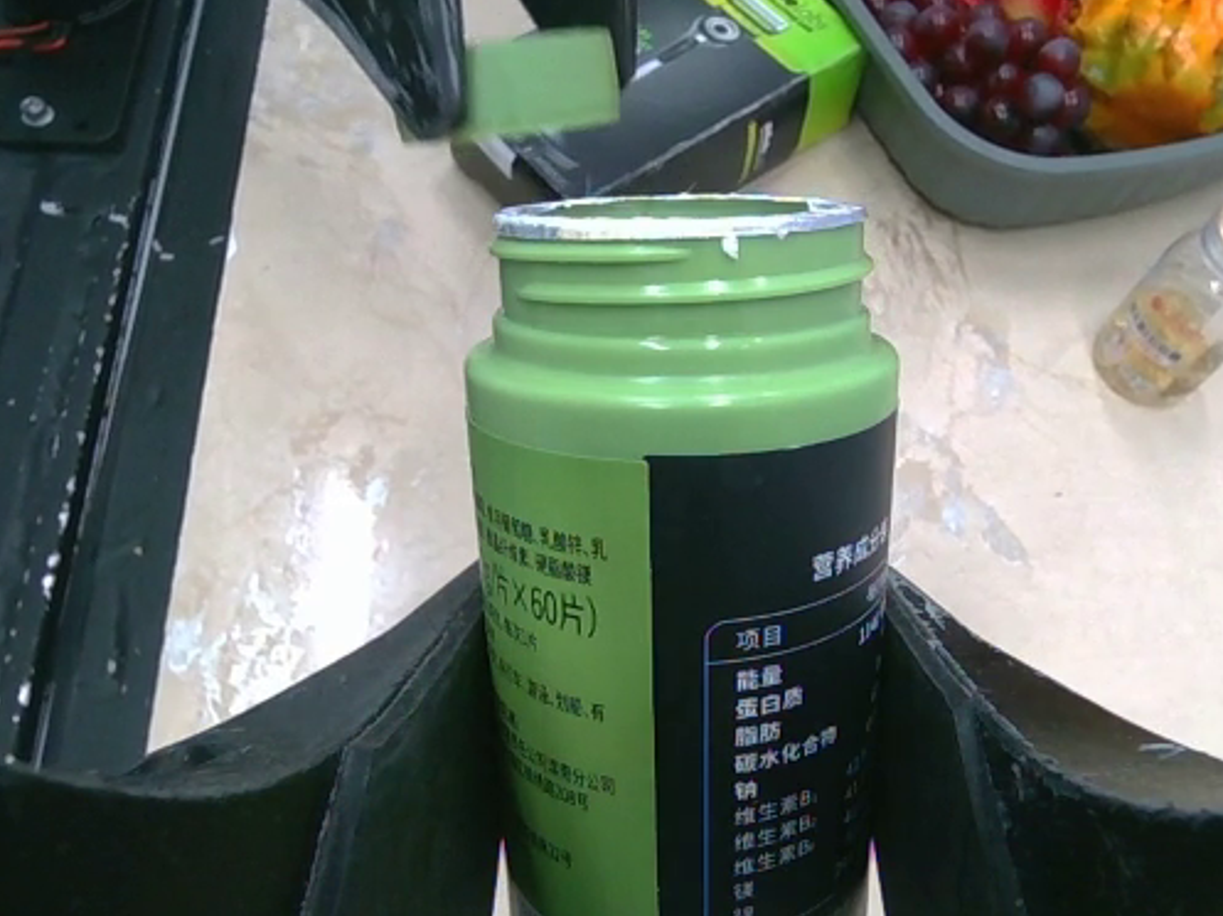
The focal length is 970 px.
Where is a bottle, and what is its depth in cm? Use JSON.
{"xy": [682, 387], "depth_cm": 9.1}
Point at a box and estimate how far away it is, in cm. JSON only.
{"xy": [746, 60], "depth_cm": 44.6}
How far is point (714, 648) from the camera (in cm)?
9.8
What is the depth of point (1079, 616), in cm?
39.5
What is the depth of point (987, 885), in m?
0.082
